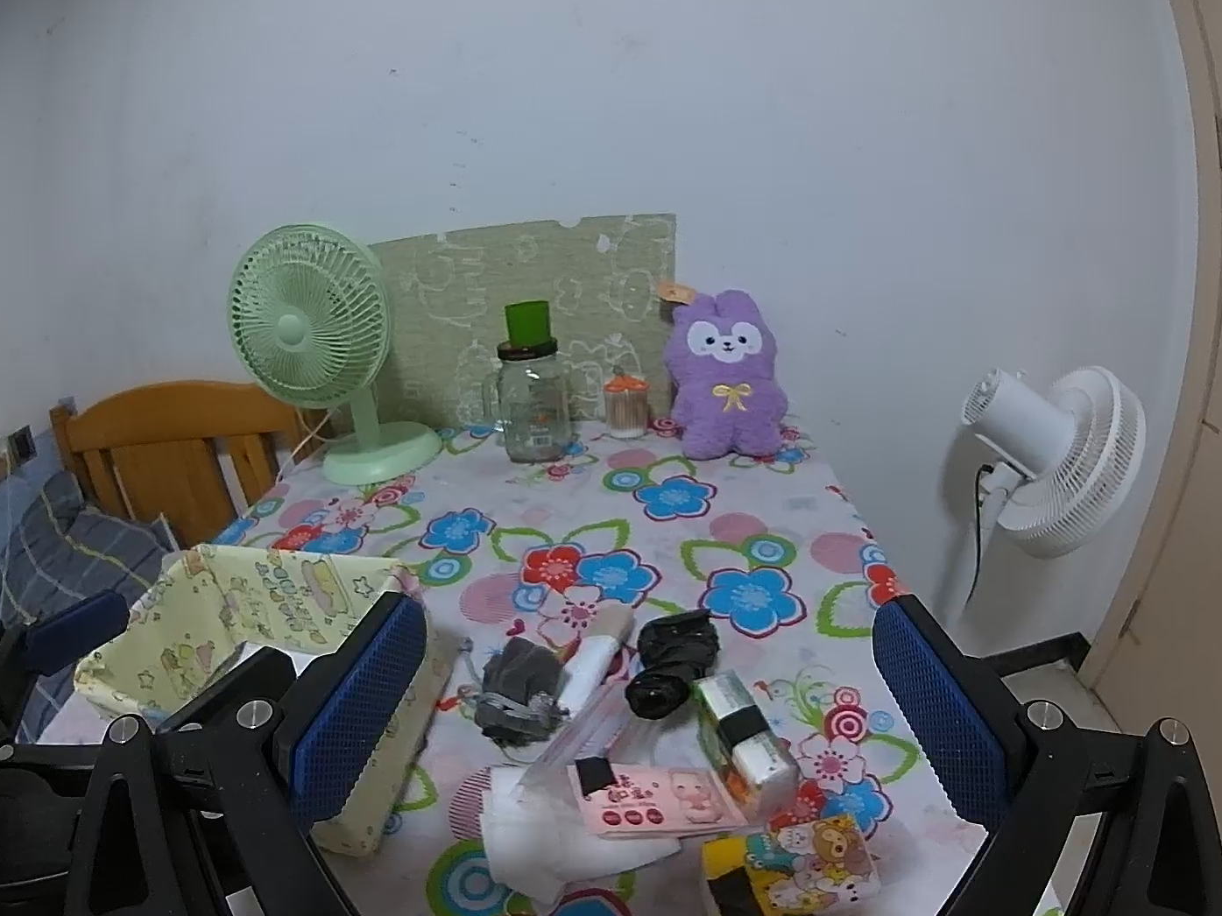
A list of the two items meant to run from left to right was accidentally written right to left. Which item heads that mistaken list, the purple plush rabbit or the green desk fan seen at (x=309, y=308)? the purple plush rabbit
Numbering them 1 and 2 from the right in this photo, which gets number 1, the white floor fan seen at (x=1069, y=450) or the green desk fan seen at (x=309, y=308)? the white floor fan
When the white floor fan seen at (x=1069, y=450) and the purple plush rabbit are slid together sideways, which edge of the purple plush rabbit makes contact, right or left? right
